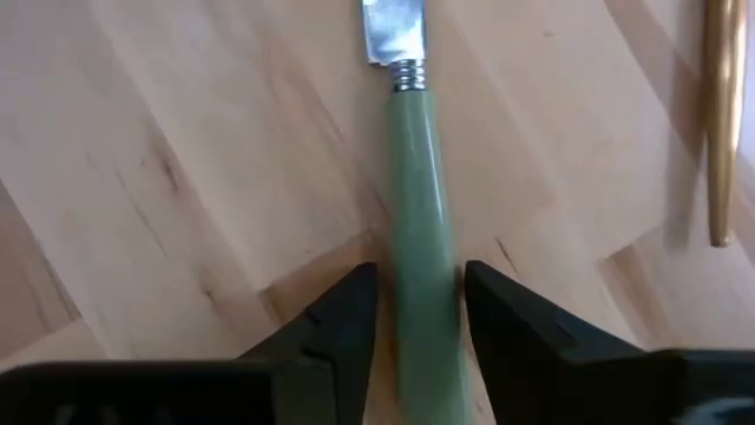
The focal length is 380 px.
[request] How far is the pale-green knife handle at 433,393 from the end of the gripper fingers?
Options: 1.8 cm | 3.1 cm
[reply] 3.1 cm
